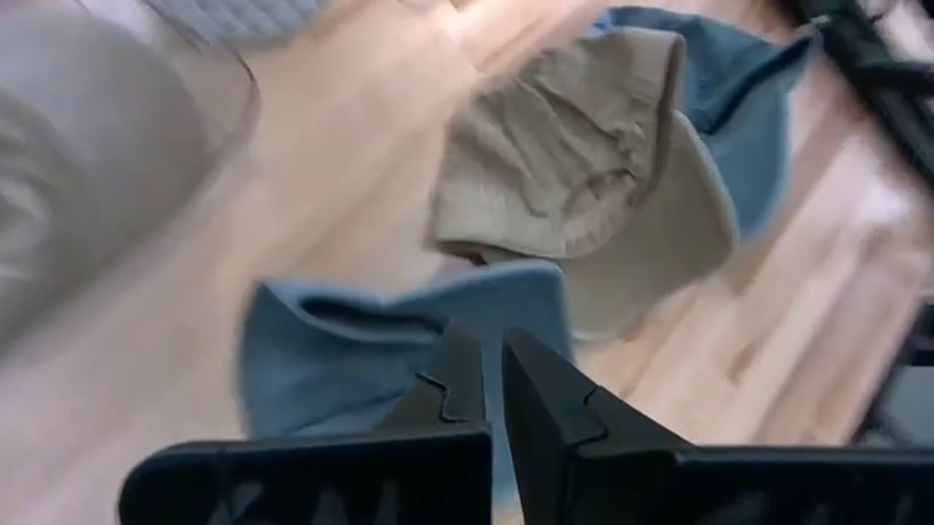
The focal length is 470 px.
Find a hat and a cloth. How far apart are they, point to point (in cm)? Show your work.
Hat: at (578, 184), depth ≈ 38.4 cm
Cloth: at (315, 381), depth ≈ 30.0 cm
Gap in the image plane ≈ 23.3 cm
Depth gap = 38.4 - 30.0 = 8.4 cm
Distance = √(gap in the image plane² + depth gap²) = √(23.3² + 8.4²) = 24.8 cm
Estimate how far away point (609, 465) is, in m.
0.052
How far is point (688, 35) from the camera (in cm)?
43.6
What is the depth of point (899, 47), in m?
0.568
